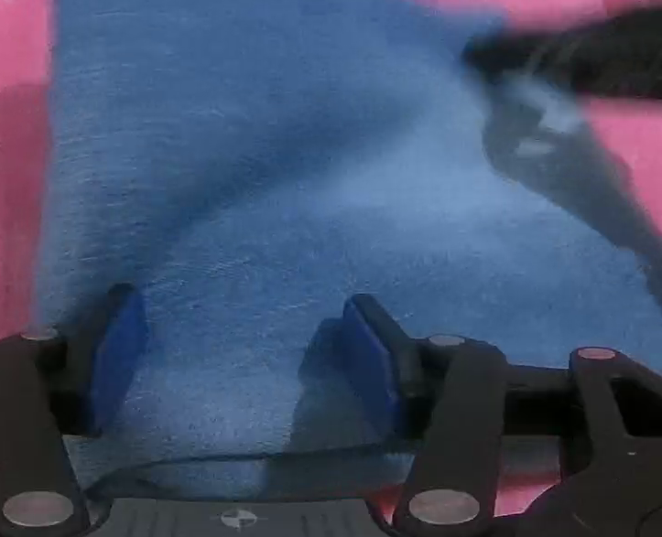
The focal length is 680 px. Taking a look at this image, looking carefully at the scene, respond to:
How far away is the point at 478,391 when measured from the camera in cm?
8.8

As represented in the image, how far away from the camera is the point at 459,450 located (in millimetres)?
76

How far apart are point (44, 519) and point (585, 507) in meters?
0.054

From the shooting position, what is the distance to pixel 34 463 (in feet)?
0.228

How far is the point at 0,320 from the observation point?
0.625 feet

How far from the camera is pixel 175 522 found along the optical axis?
0.064m

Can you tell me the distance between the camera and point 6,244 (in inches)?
7.88

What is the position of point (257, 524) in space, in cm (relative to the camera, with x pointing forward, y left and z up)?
(6.5, 0.7, -2.6)

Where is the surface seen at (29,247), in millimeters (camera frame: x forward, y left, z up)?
(203, 95, 5)

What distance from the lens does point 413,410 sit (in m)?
0.101

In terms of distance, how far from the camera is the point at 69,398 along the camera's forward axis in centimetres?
9.0

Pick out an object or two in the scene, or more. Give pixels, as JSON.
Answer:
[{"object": "blue jeans", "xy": [267, 134]}]
